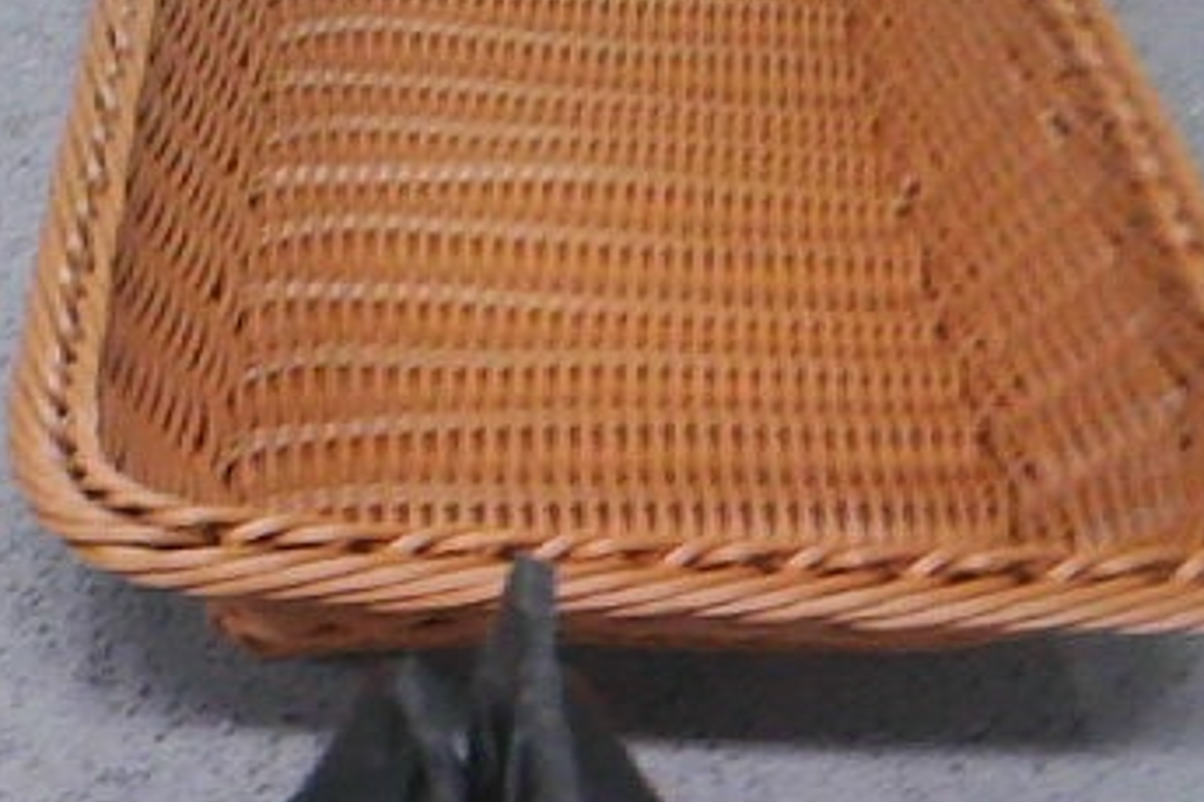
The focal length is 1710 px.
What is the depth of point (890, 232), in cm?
43.9
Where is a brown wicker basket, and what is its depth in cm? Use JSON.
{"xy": [621, 155], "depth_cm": 45.0}
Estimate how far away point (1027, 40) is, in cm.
43.1
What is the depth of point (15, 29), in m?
0.485
